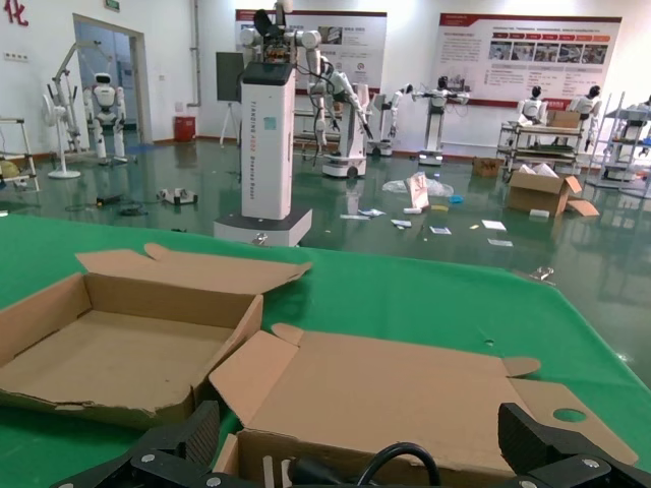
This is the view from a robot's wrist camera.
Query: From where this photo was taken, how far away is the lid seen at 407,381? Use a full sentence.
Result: Along the camera's viewing axis, the lid seen at 407,381 is 0.39 m out.
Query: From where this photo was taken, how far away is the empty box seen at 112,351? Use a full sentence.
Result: Along the camera's viewing axis, the empty box seen at 112,351 is 0.45 m out.
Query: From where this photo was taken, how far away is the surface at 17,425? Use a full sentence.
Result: Along the camera's viewing axis, the surface at 17,425 is 0.34 m out.
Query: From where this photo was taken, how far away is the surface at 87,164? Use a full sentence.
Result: Along the camera's viewing axis, the surface at 87,164 is 5.53 m out.
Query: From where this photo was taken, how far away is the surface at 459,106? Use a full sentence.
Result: Along the camera's viewing axis, the surface at 459,106 is 6.53 m out.
